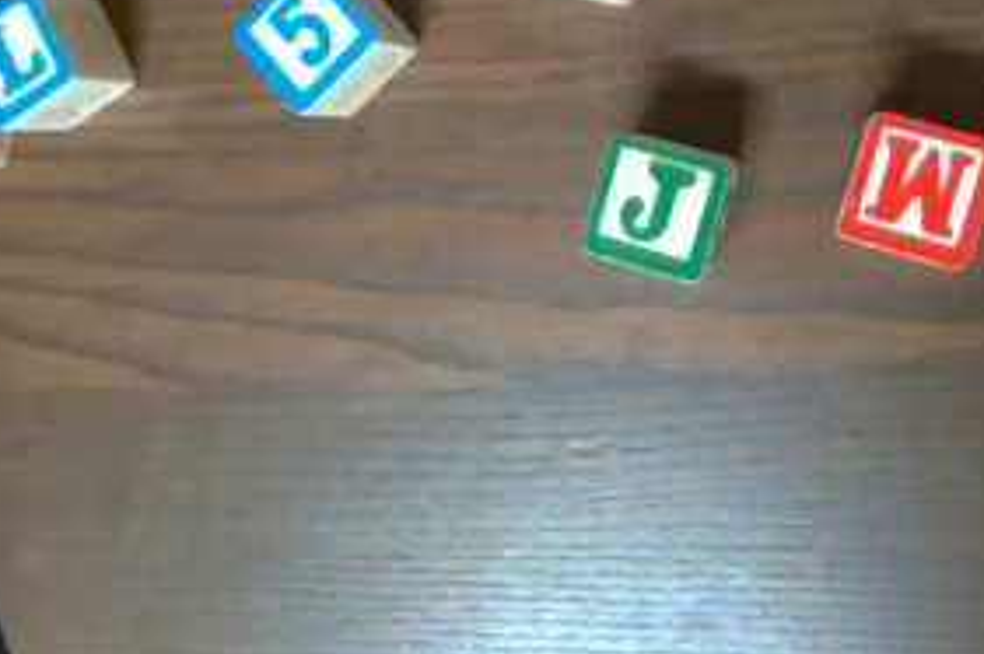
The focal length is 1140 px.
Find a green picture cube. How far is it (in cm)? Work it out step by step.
Location: (667, 183)
Endpoints: (641, 270), (676, 146)
Size in the image = √((676 − 641)² + (270 − 146)²) = 129 px
Real size ≈ 3.1 cm
Depth = focal length × real size / size in the image = 1140 × 3.1 / 129 = 27.4 cm
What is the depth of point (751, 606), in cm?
30.3
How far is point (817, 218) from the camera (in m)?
0.291
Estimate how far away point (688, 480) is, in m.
0.304
